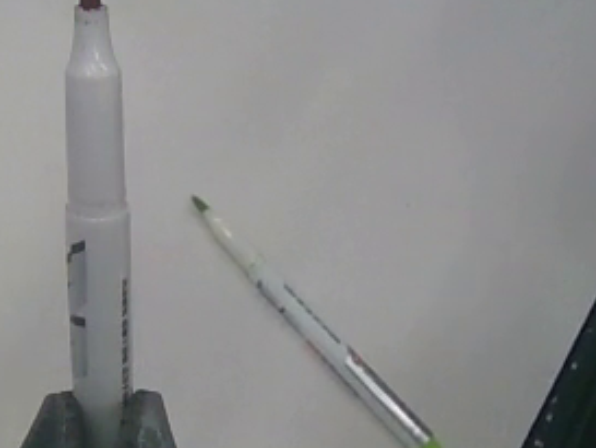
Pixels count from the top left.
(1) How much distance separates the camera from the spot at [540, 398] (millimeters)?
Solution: 386 mm
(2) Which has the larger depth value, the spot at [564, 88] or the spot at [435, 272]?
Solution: the spot at [564, 88]
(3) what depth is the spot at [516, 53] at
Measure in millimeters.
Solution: 477 mm
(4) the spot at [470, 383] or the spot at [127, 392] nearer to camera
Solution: the spot at [127, 392]
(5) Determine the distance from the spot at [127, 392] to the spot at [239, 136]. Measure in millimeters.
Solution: 223 mm
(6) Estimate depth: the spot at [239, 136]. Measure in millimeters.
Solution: 349 mm
